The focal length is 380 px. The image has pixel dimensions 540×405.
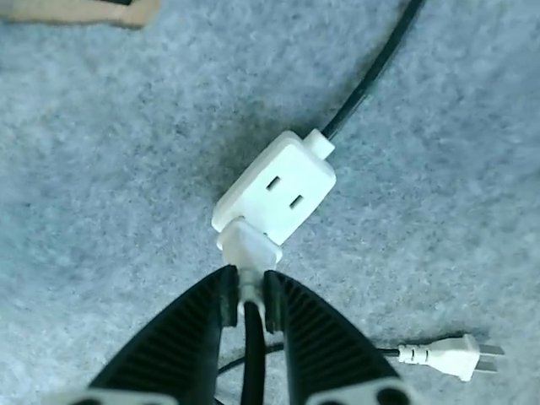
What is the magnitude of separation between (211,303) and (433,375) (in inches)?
6.65

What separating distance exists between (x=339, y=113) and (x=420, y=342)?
133 millimetres

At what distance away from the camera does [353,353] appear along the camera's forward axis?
0.285ft

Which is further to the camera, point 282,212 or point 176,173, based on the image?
point 176,173

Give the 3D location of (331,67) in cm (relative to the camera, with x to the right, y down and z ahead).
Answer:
(2.0, -5.2, 14.7)

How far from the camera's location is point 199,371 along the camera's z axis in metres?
0.085

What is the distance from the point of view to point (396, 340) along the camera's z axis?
0.206m

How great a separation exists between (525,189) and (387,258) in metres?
0.066

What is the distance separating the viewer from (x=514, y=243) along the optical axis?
0.582ft

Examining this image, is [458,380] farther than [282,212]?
Yes

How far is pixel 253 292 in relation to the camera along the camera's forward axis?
118 millimetres

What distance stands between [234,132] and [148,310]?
10.9 cm

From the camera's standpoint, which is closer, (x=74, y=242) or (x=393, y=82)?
(x=393, y=82)

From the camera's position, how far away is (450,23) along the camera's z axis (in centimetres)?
14.0

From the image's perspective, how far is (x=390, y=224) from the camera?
0.575ft

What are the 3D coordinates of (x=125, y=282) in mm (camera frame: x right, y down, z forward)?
(-79, 41, 195)

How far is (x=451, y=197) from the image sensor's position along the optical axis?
16.8cm

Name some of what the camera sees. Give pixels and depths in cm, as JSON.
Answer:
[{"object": "socket", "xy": [275, 190], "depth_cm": 14.4}, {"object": "plug", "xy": [248, 245], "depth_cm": 13.7}]
